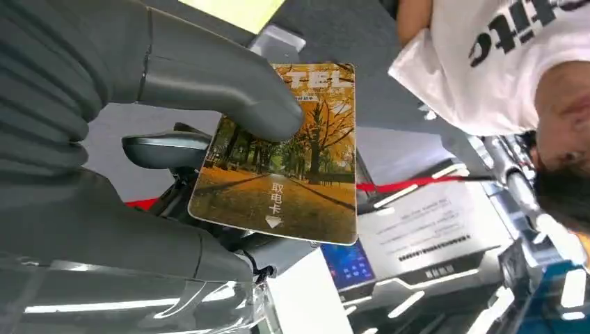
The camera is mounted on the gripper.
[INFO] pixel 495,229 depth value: 6.61 metres
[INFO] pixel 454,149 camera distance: 3.08 metres
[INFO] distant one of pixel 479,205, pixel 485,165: pixel 479,205
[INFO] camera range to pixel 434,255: 7.34 metres
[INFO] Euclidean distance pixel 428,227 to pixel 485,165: 4.85 metres
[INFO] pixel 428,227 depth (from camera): 7.35 metres
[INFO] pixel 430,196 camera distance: 7.27 metres
